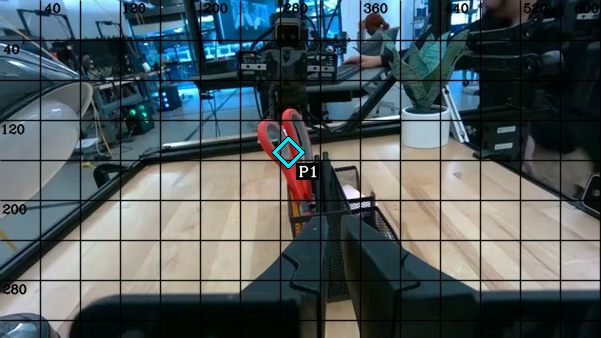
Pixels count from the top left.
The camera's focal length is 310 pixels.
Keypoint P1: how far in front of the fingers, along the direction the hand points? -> about 207 millimetres
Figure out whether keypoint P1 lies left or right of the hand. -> left
